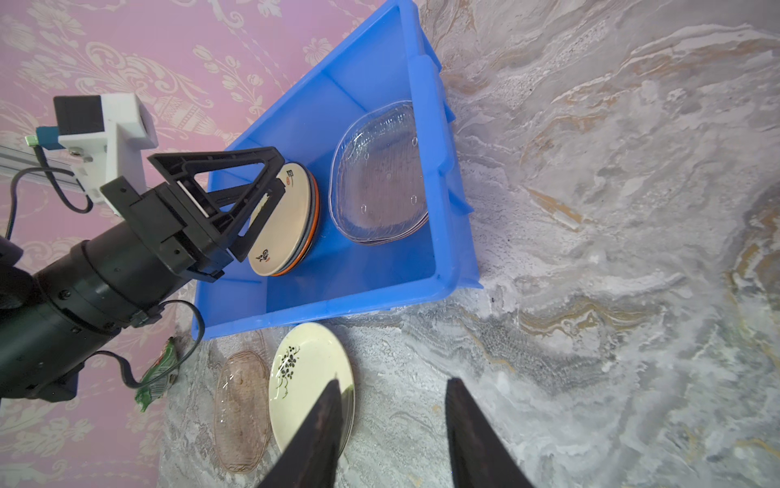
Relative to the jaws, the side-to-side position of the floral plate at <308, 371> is 104 mm to the left.
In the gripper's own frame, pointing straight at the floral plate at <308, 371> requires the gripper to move down.
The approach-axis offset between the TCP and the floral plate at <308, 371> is 179 mm.
